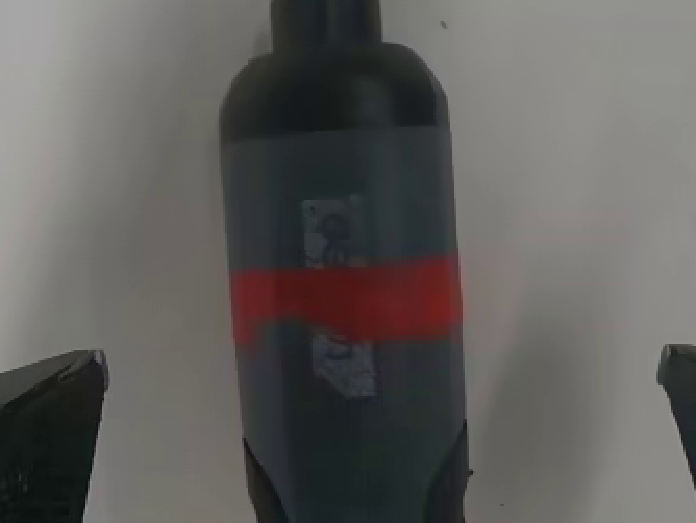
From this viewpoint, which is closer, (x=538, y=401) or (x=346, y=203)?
(x=346, y=203)

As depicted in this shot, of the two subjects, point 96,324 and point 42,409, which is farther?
point 96,324

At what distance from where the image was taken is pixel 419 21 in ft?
0.44

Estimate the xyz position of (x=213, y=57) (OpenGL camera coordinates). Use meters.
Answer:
(-0.022, 0.033, -0.134)

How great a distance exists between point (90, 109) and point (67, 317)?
0.04 metres

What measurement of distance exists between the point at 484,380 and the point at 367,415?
33mm

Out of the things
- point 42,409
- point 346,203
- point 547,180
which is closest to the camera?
point 42,409

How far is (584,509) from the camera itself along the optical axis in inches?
5.29

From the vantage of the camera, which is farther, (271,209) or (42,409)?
(271,209)

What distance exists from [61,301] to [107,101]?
0.111 feet

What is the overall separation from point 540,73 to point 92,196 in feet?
0.25

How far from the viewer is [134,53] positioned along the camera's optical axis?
0.13m

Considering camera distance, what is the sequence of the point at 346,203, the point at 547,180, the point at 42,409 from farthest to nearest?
1. the point at 547,180
2. the point at 346,203
3. the point at 42,409

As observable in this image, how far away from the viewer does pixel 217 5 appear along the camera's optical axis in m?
0.13

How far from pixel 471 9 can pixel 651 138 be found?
36 mm

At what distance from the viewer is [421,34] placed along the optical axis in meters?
0.14

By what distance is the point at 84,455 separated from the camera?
9.6 centimetres

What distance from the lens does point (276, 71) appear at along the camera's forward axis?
0.11 metres

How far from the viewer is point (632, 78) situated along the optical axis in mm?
135

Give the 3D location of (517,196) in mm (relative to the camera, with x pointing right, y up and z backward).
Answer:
(28, 10, -136)

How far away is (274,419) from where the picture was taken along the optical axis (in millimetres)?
115

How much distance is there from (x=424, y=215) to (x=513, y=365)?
38mm

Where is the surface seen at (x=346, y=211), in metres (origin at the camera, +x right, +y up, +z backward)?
(0.000, 0.007, -0.110)
